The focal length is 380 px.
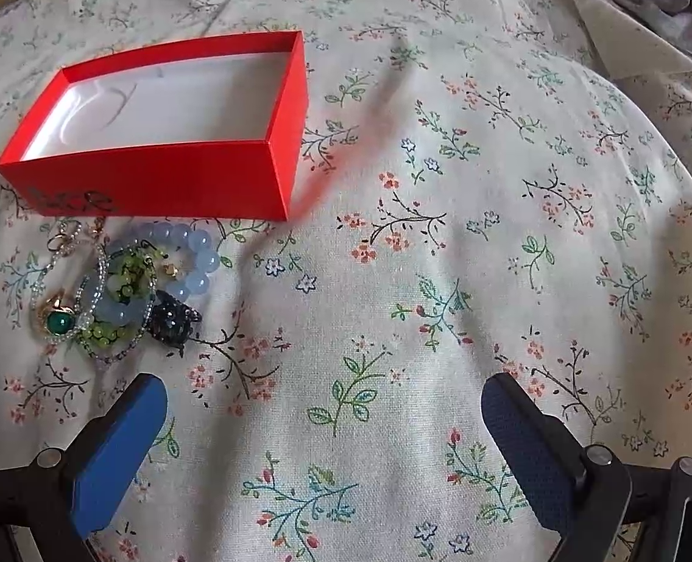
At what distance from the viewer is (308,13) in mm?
301

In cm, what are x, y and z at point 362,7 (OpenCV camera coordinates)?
(2.2, -29.5, 32.7)

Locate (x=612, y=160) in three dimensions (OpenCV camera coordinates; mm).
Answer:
(211, -92, 229)

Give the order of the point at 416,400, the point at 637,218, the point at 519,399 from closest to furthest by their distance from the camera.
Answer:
the point at 519,399
the point at 416,400
the point at 637,218

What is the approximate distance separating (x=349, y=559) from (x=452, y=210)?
0.184 meters

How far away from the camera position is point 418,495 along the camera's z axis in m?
0.139

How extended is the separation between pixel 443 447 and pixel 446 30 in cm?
34.2

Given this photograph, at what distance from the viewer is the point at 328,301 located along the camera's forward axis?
175 millimetres

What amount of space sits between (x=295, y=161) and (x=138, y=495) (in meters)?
0.186

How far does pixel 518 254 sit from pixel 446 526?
0.473 feet

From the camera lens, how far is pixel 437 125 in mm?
227

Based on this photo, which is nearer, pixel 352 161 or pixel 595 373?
pixel 595 373

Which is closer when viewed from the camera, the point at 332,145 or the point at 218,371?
the point at 218,371

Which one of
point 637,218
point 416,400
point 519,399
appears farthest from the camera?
point 637,218

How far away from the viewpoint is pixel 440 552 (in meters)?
0.129

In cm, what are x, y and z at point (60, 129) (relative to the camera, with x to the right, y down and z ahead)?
(-19.0, -10.0, 18.2)

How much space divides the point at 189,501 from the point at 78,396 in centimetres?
8.1

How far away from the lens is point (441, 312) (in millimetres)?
180

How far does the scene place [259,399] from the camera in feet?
0.487

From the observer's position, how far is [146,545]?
115 mm

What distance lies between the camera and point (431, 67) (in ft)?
0.817

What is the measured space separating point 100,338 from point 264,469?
10.9 centimetres

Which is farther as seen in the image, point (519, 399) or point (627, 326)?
point (627, 326)
